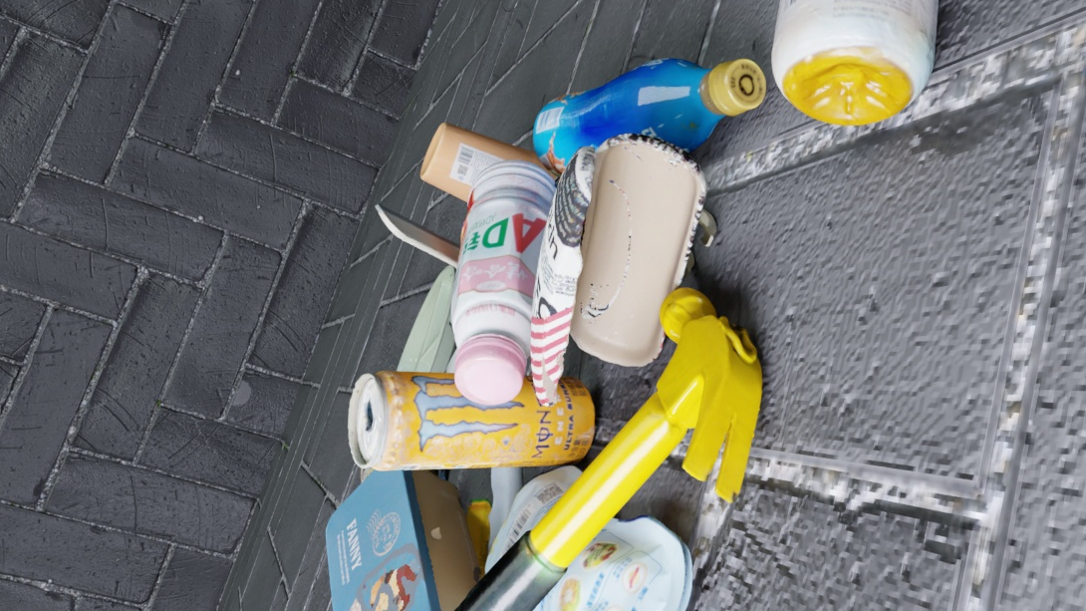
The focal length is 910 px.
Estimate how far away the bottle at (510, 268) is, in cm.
59.6
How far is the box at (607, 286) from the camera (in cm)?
49.0
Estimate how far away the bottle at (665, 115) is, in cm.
61.3
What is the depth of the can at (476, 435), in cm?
56.6
